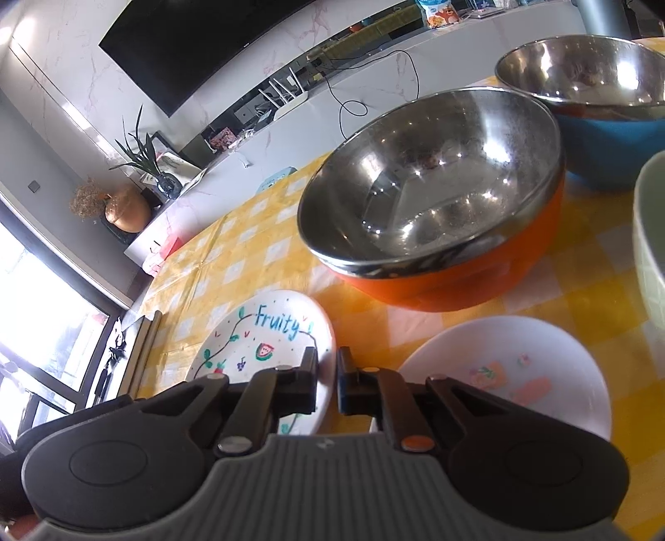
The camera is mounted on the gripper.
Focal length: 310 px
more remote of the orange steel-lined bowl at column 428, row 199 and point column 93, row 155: point column 93, row 155
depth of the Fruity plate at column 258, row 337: 7.7 in
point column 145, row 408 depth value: 2.5 in
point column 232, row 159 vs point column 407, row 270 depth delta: 53.7 in
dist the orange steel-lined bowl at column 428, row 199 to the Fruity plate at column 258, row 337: 5.2 in
